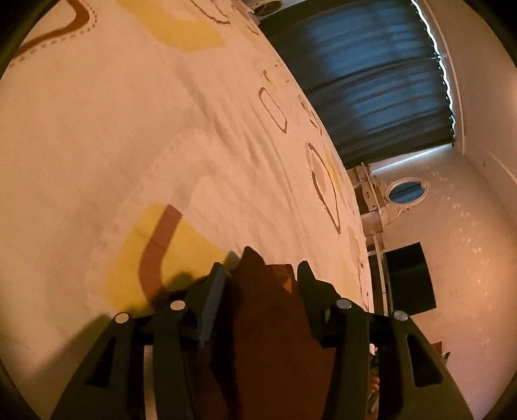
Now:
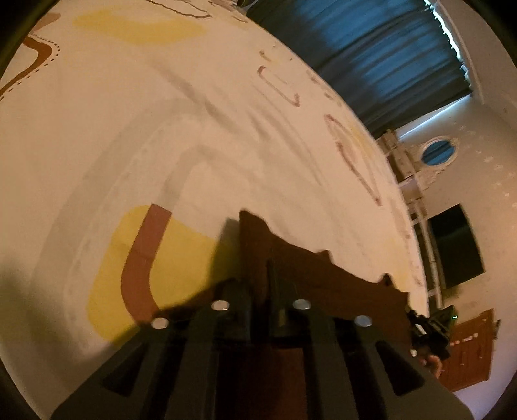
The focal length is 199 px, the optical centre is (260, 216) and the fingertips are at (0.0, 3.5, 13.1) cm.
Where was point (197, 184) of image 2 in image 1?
[202, 194]
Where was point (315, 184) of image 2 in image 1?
[287, 207]
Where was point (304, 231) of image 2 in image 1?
[273, 245]
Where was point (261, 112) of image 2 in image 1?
[255, 135]
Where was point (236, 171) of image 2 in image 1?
[230, 187]
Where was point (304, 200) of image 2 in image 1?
[277, 219]
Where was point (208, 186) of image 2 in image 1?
[210, 196]
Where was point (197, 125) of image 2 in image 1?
[205, 140]
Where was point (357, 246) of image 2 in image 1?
[314, 265]
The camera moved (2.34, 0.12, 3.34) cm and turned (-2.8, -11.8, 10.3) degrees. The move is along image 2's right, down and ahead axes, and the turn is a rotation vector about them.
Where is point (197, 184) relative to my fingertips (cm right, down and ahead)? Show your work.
In image 1: (202, 194)
Lens distortion: small
Corrected for the turn = (202, 194) rotated by (2.8, 11.8, -10.3) degrees = (240, 192)
Shift in x = 240 - 197 = 43 px
Pixels from centre = 240 - 260 = -20 px
Depth = (focal length * move right - pixels from centre * move ahead) / shift = (199 * 2.34 - (-20) * 3.34) / 43 = (465.66 - (-66.8)) / 43 = 532.46 / 43 = 12.4 cm
Right of the camera ≈ -4.1 cm
Down from the camera ≈ -2.1 cm
From the fingertips = (right, down, depth) - fingertips = (-4.1, -2.1, 12.4) - (0.0, 3.5, 13.1) = (-4.1, -5.6, -0.7) cm
If I closed now, would that point be between the fingertips? no
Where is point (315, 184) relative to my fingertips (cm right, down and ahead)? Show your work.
In image 1: (287, 207)
Lens distortion: too large to triangulate
Estimated depth ≈ 23.2 cm
Right of the camera ≈ 6.8 cm
Down from the camera ≈ -3.9 cm
From the fingertips = (right, down, depth) - fingertips = (6.8, -3.9, 23.2) - (0.0, 3.5, 13.1) = (6.8, -7.4, 10.1) cm
If I closed now, would that point be between the fingertips? no
